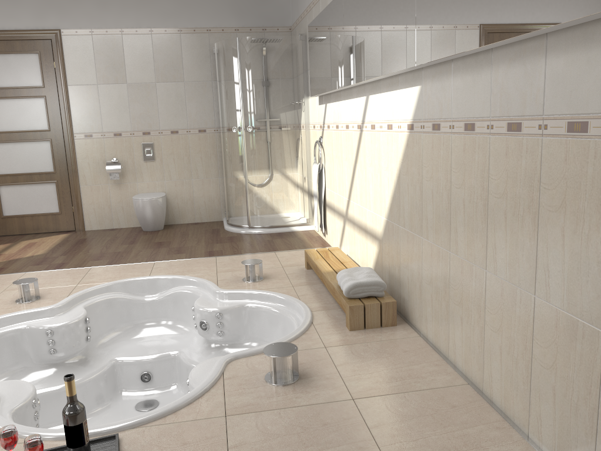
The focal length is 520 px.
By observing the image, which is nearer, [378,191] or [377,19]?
[377,19]

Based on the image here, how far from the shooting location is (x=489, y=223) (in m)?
1.91

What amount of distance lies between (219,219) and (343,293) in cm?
349

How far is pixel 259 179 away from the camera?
518 centimetres

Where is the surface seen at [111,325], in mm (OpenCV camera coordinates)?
(-1332, 702, 3674)

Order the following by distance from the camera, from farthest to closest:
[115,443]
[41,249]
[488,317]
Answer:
[41,249]
[488,317]
[115,443]

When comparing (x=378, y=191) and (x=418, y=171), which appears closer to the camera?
(x=418, y=171)

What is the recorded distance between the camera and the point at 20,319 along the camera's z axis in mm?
3169

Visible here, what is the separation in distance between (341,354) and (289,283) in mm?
1165

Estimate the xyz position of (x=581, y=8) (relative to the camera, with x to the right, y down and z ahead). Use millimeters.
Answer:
(680, -525, 1260)

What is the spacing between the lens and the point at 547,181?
1.57 meters

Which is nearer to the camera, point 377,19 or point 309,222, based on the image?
point 377,19

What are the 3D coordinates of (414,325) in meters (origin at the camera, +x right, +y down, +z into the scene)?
(0.60, 0.53, 2.75)

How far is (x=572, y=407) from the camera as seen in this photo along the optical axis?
1531mm

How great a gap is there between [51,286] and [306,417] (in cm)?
256

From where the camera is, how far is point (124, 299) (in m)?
3.71

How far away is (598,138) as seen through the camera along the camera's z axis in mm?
1347

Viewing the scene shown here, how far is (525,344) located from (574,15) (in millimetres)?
1028

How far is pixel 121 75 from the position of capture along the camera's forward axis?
558 centimetres

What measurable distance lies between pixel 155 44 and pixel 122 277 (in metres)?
2.88

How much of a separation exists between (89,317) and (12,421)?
4.72ft

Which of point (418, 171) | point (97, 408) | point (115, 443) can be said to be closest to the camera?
point (115, 443)

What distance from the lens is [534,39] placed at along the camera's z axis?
1578 mm
